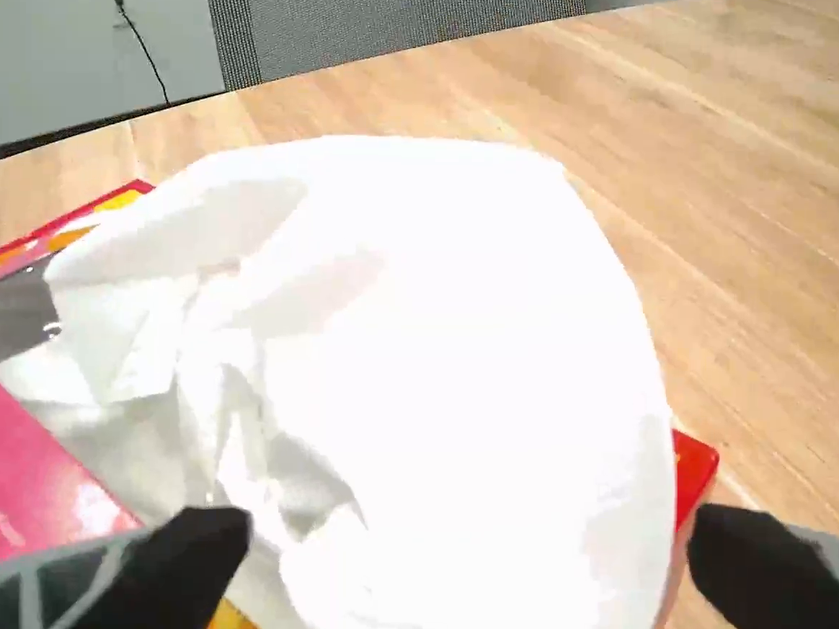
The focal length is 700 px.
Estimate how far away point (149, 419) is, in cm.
15.1
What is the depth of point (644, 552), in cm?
9.5
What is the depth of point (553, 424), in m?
0.11
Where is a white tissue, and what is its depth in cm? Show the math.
Position in the image: (375, 344)
Edges: (237, 604), (596, 224)
Span in the image = √((596 − 237)² + (604 − 224)²) = 523 px
Real span ≈ 9.4 cm
Depth = focal length × real span ÷ span in the image = 700 × 9.4 ÷ 523 = 12.6 cm
